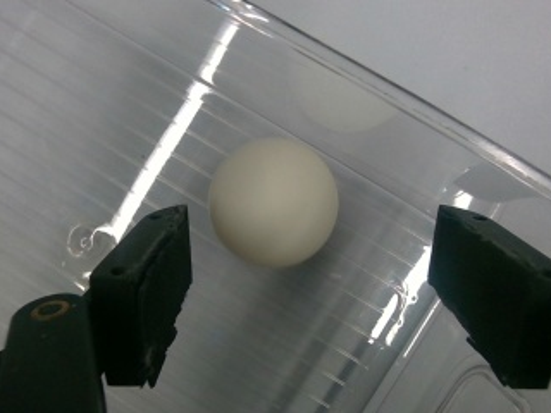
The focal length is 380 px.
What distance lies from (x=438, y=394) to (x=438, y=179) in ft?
0.28

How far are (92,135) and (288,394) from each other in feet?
0.43

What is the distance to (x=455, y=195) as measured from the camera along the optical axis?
0.14 meters

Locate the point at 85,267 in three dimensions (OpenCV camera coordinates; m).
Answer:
(-0.078, 0.025, 0.153)

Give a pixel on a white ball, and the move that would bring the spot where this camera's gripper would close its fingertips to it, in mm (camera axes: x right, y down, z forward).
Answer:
(274, 202), offset (-11, -9, -1)

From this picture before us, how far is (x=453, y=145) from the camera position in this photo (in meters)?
0.14

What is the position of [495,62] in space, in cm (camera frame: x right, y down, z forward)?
(8.5, -5.6, 14.3)

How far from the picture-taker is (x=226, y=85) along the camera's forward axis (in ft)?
0.49

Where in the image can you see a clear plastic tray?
(43,129)

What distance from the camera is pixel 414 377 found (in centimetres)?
14.8

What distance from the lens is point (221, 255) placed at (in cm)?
15.0

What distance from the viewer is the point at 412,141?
0.15 meters

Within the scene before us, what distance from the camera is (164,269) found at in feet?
0.27

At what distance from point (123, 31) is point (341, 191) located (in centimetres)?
11.0

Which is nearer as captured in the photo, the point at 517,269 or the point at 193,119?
the point at 517,269

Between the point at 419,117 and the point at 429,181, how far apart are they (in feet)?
0.08

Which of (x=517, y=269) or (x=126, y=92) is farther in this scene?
(x=126, y=92)

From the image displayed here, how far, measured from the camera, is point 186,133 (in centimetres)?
15.0
